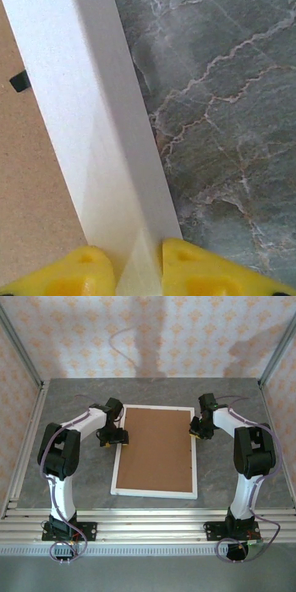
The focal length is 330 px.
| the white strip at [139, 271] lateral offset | 0.1 centimetres to the left |
